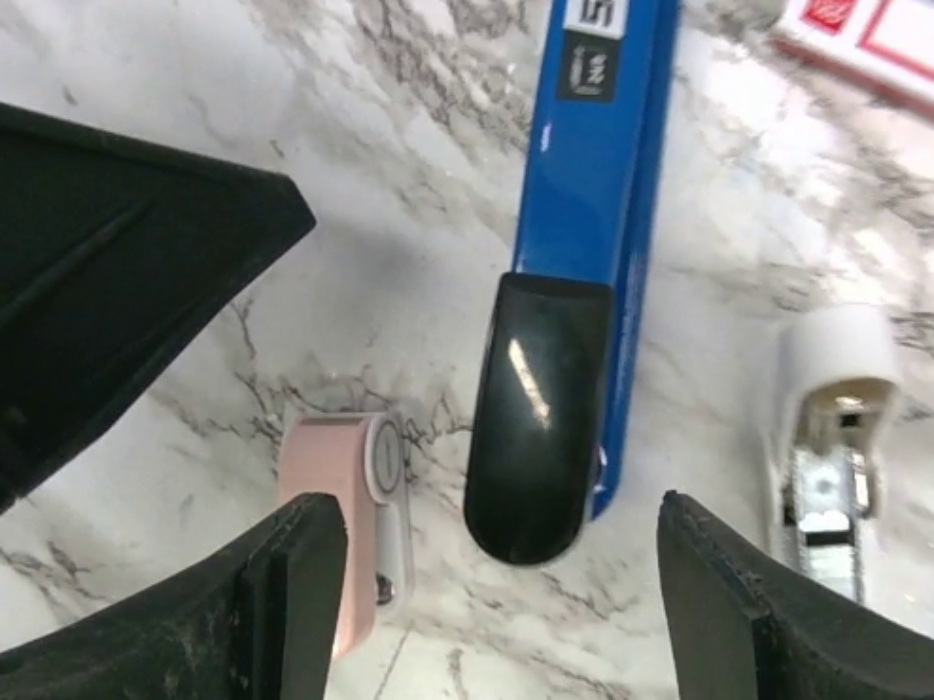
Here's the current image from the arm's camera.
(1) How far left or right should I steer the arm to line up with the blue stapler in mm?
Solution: right: 13
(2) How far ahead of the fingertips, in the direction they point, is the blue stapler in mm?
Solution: 43
